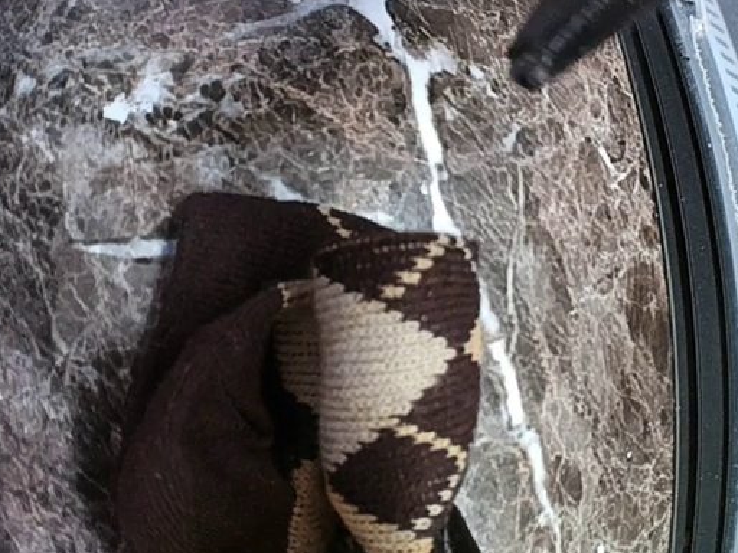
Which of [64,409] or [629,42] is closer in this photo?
[64,409]

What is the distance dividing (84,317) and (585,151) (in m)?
0.152

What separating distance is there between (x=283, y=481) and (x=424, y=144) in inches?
3.47

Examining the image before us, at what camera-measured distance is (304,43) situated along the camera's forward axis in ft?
0.381

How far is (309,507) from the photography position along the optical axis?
90 mm

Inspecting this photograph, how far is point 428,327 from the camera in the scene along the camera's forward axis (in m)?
0.079

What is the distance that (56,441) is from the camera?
3.29 inches

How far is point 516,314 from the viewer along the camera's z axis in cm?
13.0

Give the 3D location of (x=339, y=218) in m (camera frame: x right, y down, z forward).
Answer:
(-0.007, -0.013, 0.110)

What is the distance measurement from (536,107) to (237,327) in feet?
0.371

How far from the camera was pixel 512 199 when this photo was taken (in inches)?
5.29

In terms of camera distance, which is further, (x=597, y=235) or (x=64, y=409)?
(x=597, y=235)

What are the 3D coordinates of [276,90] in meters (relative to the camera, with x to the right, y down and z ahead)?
(-0.023, -0.044, 0.112)

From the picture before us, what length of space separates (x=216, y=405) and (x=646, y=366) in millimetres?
138

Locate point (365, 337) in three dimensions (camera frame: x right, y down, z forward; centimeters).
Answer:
(-0.1, 1.0, 7.8)

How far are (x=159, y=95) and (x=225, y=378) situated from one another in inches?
2.53

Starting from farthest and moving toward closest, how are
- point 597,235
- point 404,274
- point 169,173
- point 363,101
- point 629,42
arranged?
point 629,42 > point 597,235 > point 363,101 > point 169,173 > point 404,274

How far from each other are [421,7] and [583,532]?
16.8 centimetres

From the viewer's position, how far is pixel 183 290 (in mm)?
95

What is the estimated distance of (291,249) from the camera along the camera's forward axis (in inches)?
4.15

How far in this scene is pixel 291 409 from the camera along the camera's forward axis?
0.307 feet

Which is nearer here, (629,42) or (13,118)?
(13,118)

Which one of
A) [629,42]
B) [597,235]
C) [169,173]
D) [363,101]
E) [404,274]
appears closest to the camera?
[404,274]
